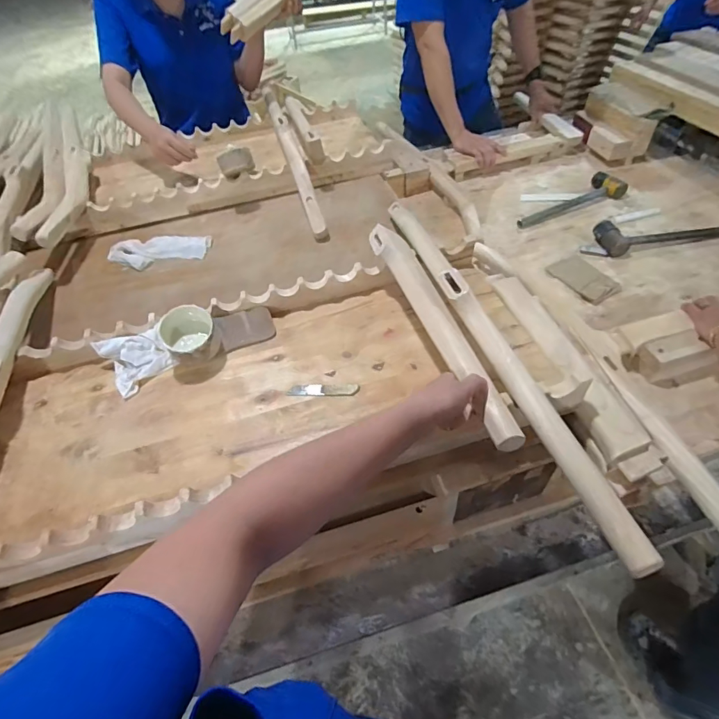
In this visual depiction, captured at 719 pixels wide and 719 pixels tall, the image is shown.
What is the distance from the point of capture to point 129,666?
0.709 feet

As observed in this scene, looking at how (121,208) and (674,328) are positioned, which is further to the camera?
(121,208)

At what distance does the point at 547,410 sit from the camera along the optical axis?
0.496 metres

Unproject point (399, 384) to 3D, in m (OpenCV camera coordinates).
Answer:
(0.058, 0.037, 0.629)

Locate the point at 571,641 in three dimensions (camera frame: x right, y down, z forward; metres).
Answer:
(0.584, 0.775, 1.190)

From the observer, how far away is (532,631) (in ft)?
3.923

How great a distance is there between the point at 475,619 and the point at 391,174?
4.230 feet

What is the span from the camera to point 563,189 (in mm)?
1234

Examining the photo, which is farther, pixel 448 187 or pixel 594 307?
pixel 448 187

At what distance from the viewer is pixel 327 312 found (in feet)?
2.426

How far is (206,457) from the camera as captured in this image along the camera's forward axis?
570mm

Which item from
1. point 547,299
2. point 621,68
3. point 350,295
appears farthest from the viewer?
point 621,68

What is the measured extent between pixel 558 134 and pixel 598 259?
569 millimetres

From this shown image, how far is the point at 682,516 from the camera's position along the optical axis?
2.149ft

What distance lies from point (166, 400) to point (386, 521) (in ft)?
1.218

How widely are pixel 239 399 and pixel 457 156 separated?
3.463 feet

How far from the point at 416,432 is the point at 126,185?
108.8 cm

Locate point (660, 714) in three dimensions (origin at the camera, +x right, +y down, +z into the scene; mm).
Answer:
(732, 864, 1054)

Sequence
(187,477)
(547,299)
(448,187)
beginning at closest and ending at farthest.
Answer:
(187,477), (547,299), (448,187)

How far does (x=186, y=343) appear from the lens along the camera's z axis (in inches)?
26.35

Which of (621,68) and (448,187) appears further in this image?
(621,68)

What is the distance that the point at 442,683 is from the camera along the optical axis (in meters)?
1.140

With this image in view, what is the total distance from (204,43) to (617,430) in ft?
4.690
